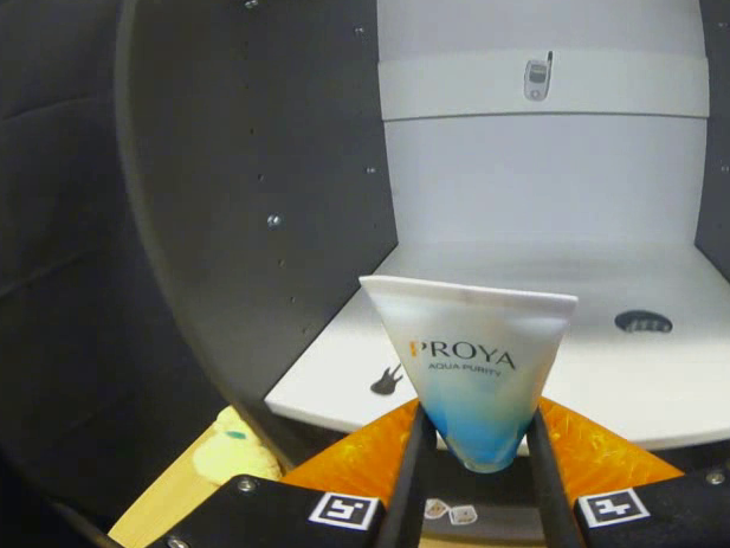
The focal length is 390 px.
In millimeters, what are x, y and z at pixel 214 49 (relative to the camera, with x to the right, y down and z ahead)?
(-98, -135, 172)

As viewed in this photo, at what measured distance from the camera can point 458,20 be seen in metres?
0.301

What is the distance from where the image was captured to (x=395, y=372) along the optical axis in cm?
24.9

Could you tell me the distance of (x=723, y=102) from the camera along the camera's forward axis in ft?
0.640

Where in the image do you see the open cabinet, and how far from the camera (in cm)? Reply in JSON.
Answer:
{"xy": [251, 150], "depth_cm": 22.2}

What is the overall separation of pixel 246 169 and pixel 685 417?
0.299m

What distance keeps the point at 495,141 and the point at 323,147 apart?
177 mm

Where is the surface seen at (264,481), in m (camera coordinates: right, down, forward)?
(-0.032, 0.062, 0.087)

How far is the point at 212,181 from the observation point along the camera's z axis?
19.8cm

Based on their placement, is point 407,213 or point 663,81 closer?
point 663,81

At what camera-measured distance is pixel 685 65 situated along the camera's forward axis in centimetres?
22.0

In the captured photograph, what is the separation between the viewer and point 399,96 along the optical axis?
1.205ft

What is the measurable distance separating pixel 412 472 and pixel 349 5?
39.0 centimetres

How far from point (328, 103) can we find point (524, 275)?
243mm

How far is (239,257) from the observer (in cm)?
22.3

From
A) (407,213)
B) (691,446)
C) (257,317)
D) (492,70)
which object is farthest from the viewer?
(407,213)

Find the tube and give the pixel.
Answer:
(476, 375)

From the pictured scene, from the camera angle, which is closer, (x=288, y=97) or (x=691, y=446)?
(x=691, y=446)

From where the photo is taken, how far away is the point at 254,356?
23.6 centimetres
